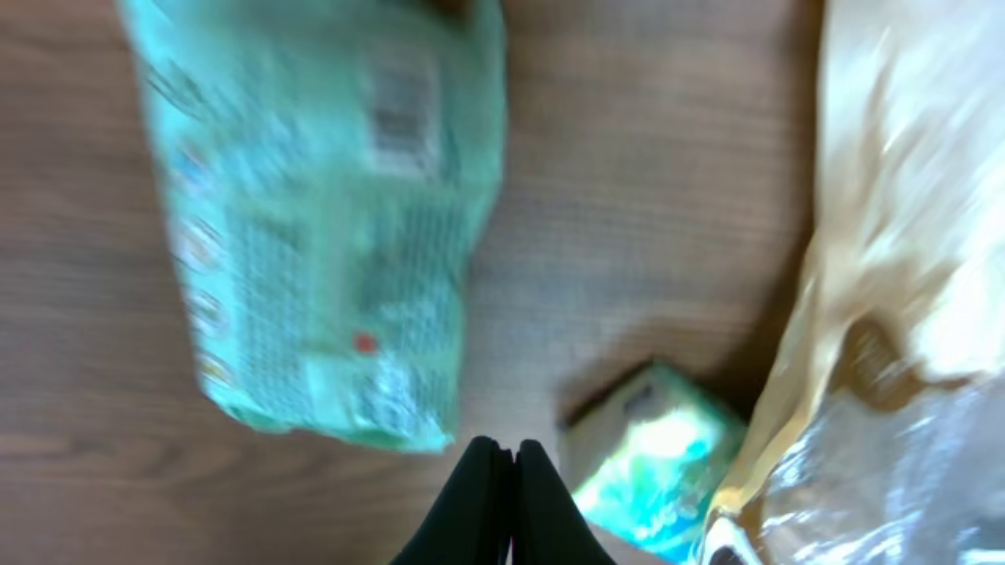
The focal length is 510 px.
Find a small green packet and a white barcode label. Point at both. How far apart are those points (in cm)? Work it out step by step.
Small green packet: at (325, 101), depth ≈ 11.2 cm
White barcode label: at (402, 87), depth ≈ 11.2 cm
Gap across the image ≈ 1.7 cm
Depth gap = 11.2 − 11.2 = 0.0 cm
Distance = √(gap across the image² + depth gap²) = √(1.7² + 0.0²) = 1.7 cm
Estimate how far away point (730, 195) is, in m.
0.134
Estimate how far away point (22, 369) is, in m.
0.182
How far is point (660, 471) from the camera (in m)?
0.156
